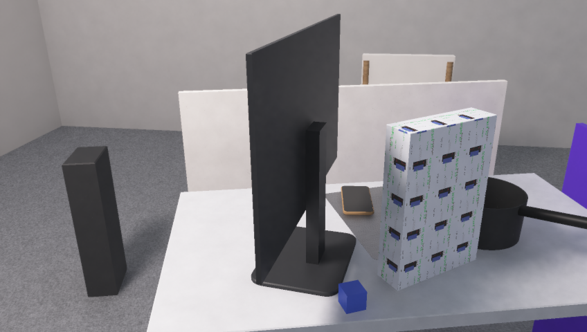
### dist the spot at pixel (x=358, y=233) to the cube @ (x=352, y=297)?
27.2 centimetres

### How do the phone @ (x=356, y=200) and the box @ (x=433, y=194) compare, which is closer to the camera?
the box

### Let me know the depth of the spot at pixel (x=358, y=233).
108.2 centimetres

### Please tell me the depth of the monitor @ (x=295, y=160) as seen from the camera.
82.1 centimetres

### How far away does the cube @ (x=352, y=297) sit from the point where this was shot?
82.3 centimetres

